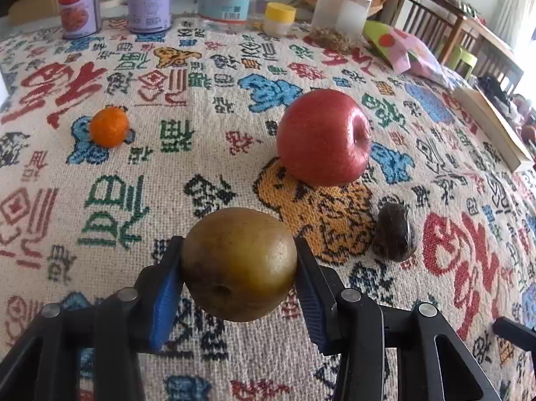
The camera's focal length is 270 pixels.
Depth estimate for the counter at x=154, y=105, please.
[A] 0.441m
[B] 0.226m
[B] 0.226m

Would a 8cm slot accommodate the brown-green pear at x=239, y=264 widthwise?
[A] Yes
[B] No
[A] Yes

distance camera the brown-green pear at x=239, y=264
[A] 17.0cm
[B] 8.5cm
[B] 8.5cm

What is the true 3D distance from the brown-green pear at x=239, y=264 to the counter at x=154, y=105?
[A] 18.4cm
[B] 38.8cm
[A] 18.4cm

